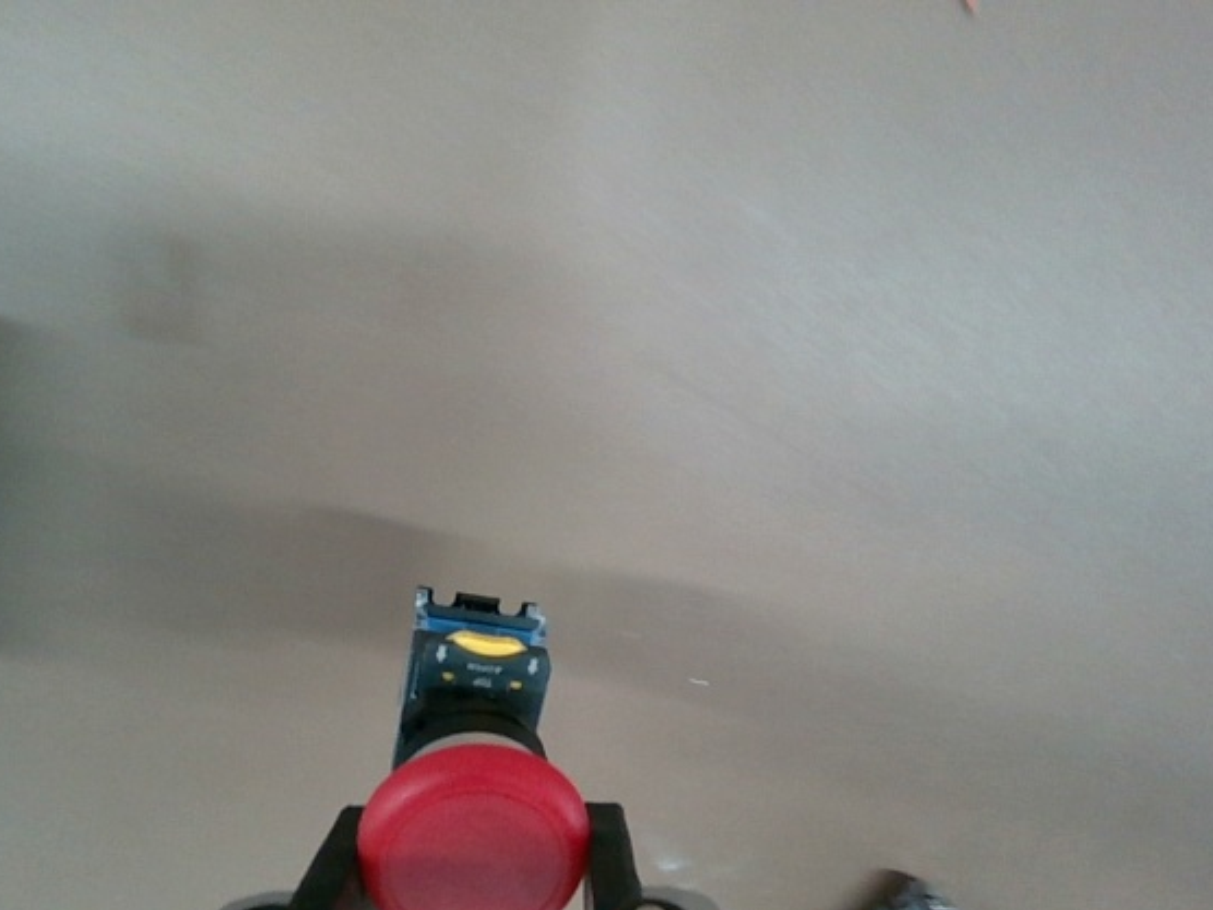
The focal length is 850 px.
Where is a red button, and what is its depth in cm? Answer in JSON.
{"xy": [472, 834], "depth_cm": 13.5}
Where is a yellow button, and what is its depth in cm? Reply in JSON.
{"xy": [481, 644], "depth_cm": 16.9}
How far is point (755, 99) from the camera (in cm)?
22.6
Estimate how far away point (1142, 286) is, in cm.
23.8
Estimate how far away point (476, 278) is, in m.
0.240
